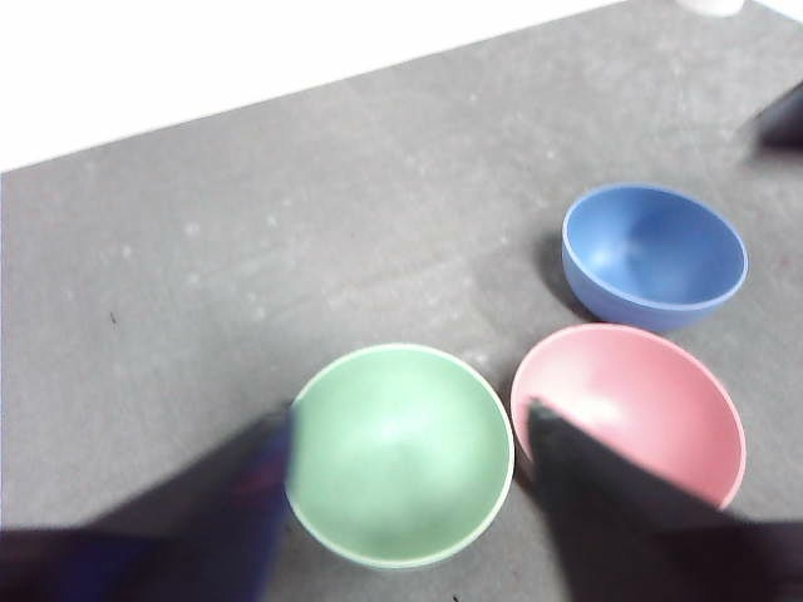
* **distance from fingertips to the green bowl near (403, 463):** 32 centimeters
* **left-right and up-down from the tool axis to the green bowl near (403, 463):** left by 1 centimeter, down by 20 centimeters
